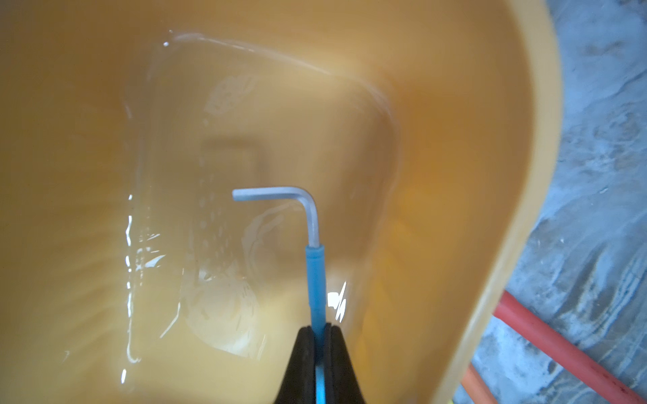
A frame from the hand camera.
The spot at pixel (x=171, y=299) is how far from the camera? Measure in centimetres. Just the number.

13.0

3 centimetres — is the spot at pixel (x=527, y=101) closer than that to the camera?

no

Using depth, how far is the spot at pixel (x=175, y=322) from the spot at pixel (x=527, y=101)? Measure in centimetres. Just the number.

17.6

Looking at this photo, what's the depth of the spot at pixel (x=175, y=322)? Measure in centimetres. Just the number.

13.3

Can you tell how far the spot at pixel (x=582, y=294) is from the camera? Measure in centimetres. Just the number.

12.4

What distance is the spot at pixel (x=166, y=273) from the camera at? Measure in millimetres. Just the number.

127

